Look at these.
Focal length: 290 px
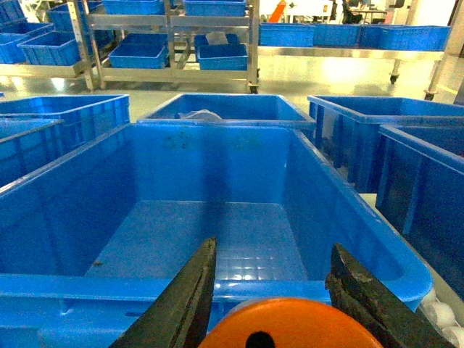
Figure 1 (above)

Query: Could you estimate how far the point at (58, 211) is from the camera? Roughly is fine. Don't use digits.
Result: Thirty-two centimetres
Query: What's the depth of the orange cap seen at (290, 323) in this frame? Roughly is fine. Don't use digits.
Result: Six centimetres
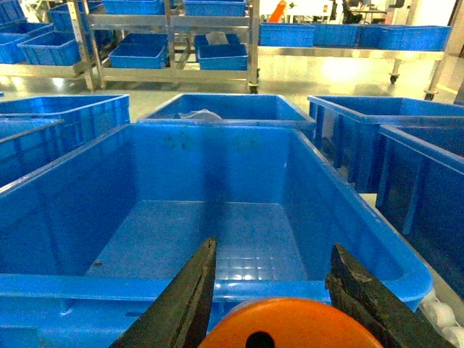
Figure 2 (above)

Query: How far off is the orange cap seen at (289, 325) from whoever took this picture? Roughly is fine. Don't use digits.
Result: Six centimetres
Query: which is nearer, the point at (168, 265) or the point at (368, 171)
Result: The point at (168, 265)
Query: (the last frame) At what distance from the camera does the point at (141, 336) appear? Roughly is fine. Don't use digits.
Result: Six centimetres
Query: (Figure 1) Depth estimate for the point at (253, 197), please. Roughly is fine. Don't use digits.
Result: Fifty-eight centimetres
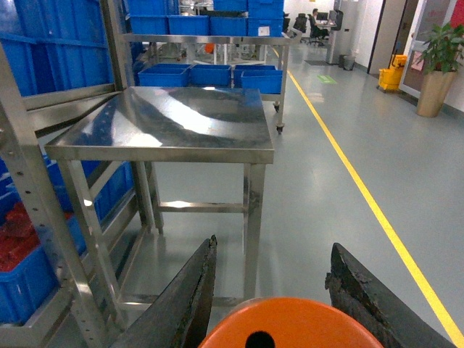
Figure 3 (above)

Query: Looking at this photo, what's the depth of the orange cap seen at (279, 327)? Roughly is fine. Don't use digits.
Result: Six centimetres
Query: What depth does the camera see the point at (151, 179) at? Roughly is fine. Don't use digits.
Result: One hundred forty centimetres
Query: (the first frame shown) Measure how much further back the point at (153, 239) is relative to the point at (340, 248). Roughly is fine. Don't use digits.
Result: Thirty-eight centimetres
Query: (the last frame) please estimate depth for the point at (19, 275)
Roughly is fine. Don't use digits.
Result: Seventy-one centimetres
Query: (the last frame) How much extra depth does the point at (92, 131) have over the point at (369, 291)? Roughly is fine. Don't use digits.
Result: Seventy centimetres
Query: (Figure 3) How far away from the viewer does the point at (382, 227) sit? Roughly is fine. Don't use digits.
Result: One hundred sixty-nine centimetres
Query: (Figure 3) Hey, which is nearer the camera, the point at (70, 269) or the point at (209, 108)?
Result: The point at (70, 269)
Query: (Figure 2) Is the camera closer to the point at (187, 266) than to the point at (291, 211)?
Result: Yes
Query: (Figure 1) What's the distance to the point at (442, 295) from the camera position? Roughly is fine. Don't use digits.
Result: Thirty-nine centimetres
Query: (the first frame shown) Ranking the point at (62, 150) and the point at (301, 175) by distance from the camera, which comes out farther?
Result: The point at (62, 150)
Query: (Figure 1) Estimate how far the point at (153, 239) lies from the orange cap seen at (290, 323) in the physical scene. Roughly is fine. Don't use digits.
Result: Forty-four centimetres
